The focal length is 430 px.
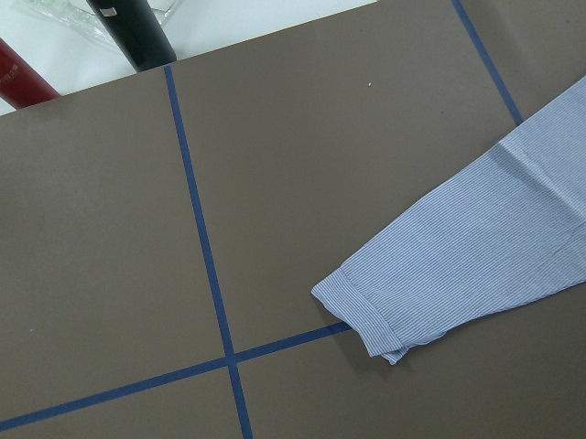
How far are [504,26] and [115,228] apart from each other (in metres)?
0.558

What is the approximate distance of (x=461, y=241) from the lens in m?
0.471

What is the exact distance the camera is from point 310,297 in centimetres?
47.0

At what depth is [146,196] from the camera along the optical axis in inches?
20.74

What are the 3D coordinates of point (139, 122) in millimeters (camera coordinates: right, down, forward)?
(-202, -132, 560)

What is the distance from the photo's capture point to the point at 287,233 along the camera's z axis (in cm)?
49.5

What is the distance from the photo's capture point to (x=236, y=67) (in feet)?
1.876

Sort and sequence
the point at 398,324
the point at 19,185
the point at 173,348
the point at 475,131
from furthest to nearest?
the point at 19,185
the point at 475,131
the point at 173,348
the point at 398,324

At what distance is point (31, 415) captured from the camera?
461 mm

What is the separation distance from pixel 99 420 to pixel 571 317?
507mm

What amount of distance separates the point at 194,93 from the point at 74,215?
0.714ft

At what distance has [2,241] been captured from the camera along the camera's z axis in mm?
527

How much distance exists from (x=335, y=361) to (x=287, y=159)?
24.2 centimetres

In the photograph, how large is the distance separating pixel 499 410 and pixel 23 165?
2.069ft

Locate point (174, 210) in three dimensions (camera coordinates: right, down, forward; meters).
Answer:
(-0.144, -0.014, 0.517)

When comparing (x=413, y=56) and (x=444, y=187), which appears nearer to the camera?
(x=444, y=187)

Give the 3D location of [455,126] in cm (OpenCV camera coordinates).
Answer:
(19.6, -11.6, 51.6)

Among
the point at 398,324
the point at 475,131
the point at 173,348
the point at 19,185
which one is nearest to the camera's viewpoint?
the point at 398,324

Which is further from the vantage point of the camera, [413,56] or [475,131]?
[413,56]

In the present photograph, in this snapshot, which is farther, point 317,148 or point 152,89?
point 152,89

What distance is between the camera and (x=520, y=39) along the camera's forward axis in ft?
1.784

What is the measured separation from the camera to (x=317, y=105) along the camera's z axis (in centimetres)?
54.3

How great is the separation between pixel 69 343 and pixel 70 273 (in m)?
0.081
